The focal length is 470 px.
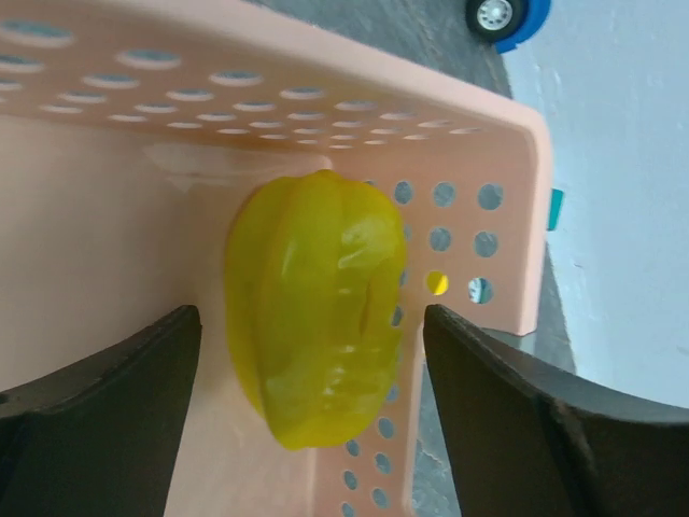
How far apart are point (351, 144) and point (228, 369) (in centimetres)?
8.9

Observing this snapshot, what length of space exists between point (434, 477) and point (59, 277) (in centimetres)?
24.8

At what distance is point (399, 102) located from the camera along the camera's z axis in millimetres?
97

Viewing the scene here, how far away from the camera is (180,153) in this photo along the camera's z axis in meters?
0.139

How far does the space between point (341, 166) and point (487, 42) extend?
14.6 cm

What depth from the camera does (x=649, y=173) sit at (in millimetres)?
307

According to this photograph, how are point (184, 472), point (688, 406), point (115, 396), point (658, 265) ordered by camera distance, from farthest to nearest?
point (688, 406)
point (658, 265)
point (184, 472)
point (115, 396)

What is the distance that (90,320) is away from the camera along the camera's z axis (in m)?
0.127

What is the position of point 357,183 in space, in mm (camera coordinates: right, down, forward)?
(4, -21, 134)

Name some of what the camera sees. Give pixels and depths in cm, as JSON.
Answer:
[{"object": "pink basket", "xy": [24, 248], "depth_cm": 11.3}]

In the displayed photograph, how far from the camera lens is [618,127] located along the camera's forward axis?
298 mm

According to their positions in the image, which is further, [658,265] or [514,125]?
[658,265]

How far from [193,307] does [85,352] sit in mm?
32

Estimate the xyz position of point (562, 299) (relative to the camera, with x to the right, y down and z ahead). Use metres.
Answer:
(0.182, 0.035, 0.400)

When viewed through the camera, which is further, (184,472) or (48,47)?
(184,472)

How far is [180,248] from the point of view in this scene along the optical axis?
0.144 m

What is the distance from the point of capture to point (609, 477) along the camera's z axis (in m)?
0.059

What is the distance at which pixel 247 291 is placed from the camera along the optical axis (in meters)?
0.130
